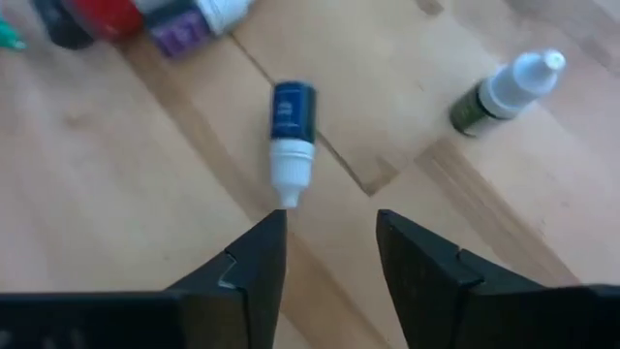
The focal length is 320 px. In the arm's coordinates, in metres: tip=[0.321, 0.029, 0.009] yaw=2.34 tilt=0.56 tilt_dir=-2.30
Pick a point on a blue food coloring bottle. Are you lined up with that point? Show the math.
Blue food coloring bottle: at (290, 130)
Going straight down, the gripper lands at: (336, 229)
Error right in the picture ≈ -0.018 m
Error up in the picture ≈ 0.035 m
Picture right, in the arm's axes = (cos(yaw), sin(yaw)) = (cos(2.34), sin(2.34)) = (-0.696, 0.718)
Picture up, in the arm's axes = (-sin(yaw), cos(yaw)) = (-0.718, -0.696)
Move = error right × picture right + error up × picture up = -0.018 × (-0.696, 0.718) + 0.035 × (-0.718, -0.696) = (-0.013, -0.037) m
Target = tip + move = (0.321, 0.029) + (-0.013, -0.037) = (0.308, -0.008) m
Distance to move = √((-0.013)² + (-0.037)²) = 0.039 m
Lined up (within 0.02 m)? 0.039 ≥ 0.02, so no
